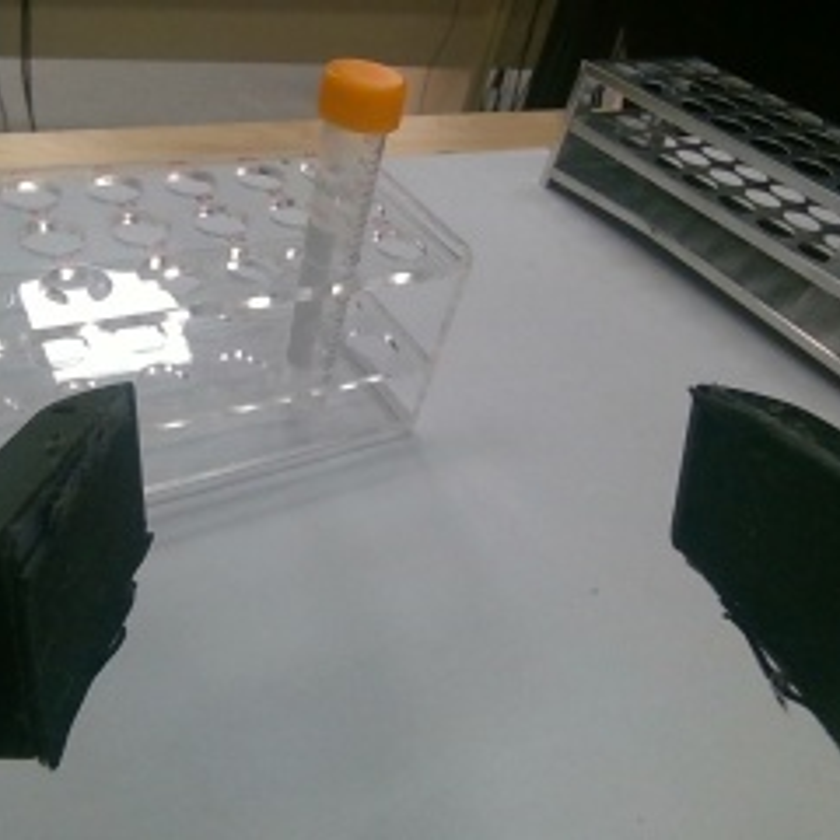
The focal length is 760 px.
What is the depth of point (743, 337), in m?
0.369
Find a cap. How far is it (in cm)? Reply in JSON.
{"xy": [362, 96], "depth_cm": 17.9}
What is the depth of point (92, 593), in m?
0.078
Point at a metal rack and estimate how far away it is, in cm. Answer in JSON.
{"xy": [691, 152], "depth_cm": 40.2}
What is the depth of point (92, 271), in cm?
19.2
